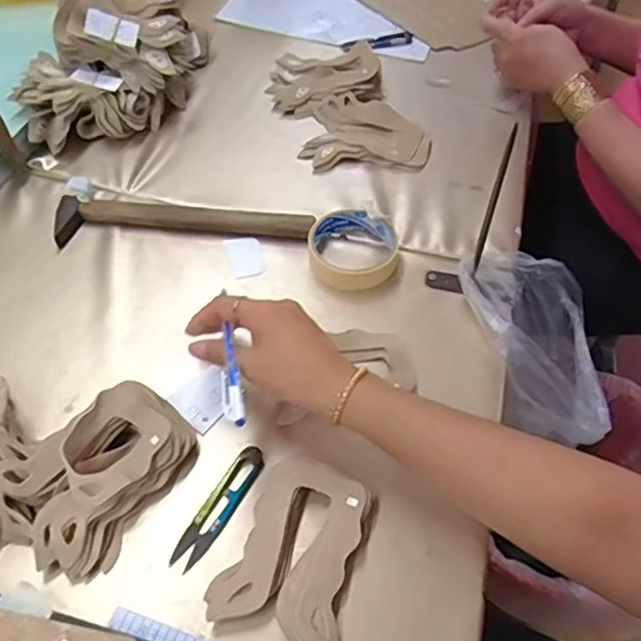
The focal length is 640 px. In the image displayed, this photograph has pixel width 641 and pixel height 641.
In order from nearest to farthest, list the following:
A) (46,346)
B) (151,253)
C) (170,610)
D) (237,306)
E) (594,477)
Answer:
(594,477) < (170,610) < (237,306) < (46,346) < (151,253)

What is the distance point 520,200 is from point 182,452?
442 mm

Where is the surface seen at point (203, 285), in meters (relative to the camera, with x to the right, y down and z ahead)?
(-0.106, -0.032, 0.582)

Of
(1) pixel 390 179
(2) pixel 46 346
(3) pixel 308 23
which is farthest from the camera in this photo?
(3) pixel 308 23

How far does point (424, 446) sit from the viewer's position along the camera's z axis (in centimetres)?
42.3

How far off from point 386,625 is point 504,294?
306 millimetres

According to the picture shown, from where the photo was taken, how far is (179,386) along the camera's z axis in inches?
20.74

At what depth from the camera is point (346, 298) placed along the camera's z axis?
1.949 feet

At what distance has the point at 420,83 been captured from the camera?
80.7 centimetres

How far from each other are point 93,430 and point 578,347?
0.491 metres

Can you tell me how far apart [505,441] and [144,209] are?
41.6 cm

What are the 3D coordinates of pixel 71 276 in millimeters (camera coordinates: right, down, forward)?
(-230, -41, 595)

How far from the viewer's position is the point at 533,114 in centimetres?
79.9

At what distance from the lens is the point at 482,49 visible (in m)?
0.808

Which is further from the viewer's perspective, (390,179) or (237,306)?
(390,179)

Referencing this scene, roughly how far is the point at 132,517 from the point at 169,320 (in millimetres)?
173

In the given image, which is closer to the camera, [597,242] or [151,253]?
[151,253]

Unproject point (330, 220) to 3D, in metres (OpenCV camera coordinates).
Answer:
(0.010, -0.099, 0.627)

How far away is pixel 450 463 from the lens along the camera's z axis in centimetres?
41.6

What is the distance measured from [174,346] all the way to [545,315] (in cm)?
37.4

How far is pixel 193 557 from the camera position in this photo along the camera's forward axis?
0.446m

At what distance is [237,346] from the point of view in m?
0.475

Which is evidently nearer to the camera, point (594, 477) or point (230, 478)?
point (594, 477)
